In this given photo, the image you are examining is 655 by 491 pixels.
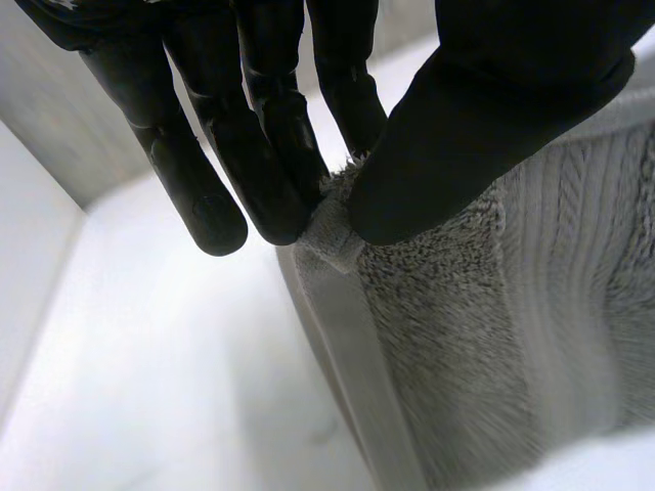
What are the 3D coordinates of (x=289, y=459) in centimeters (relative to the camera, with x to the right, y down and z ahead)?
(-2.1, 11.5, 21.8)

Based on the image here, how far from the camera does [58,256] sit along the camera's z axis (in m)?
0.53

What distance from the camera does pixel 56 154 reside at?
619 mm

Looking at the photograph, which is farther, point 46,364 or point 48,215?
point 48,215

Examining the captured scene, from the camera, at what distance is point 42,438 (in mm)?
302

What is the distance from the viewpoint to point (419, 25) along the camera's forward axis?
0.69m

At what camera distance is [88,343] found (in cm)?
37.4

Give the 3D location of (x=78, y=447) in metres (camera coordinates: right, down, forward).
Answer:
(-0.177, 0.141, 0.282)

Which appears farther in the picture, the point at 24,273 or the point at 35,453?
the point at 24,273

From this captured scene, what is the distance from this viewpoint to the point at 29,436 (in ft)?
1.01

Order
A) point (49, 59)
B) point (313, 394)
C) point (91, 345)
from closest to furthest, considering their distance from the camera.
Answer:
point (313, 394) < point (91, 345) < point (49, 59)

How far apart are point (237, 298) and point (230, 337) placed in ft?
0.14

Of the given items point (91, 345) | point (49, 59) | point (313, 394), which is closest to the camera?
point (313, 394)

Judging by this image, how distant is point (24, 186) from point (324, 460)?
557 mm

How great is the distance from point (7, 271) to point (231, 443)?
0.36m

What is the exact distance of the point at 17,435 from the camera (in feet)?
1.03

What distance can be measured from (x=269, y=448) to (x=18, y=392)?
277 millimetres

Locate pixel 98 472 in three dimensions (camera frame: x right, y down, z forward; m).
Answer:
(-0.150, 0.146, 0.260)

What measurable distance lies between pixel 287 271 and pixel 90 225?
411mm

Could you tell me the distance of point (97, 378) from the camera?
1.082 feet

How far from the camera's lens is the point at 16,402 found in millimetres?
346

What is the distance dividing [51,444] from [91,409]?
1.28 inches

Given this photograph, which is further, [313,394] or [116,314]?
[116,314]
